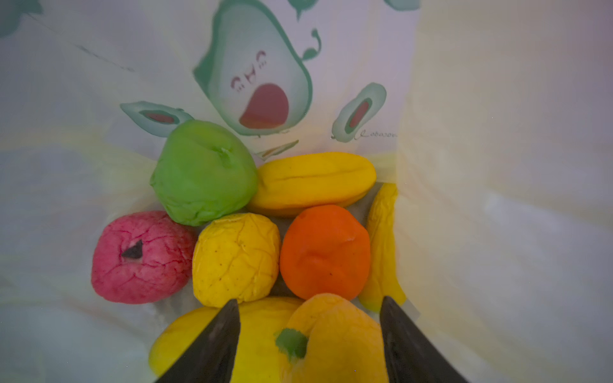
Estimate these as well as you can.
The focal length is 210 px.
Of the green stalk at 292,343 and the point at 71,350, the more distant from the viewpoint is the point at 71,350.
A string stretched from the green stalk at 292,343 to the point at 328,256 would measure two inches.
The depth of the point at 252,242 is six inches.
